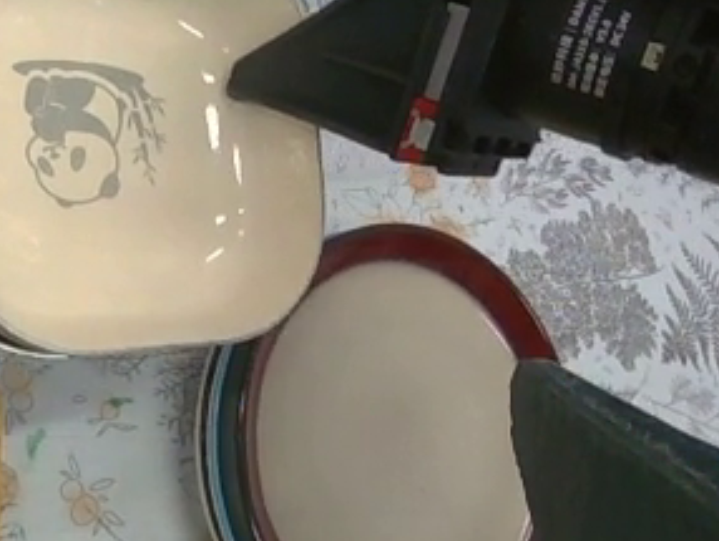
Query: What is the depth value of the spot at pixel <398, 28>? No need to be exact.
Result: Roughly 0.32 m
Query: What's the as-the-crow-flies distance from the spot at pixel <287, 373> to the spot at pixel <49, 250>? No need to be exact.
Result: Roughly 0.15 m
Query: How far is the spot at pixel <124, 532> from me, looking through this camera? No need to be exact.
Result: Roughly 0.40 m
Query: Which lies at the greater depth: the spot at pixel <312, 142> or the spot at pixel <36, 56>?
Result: The spot at pixel <312, 142>
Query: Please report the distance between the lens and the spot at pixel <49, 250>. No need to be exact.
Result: Roughly 0.30 m
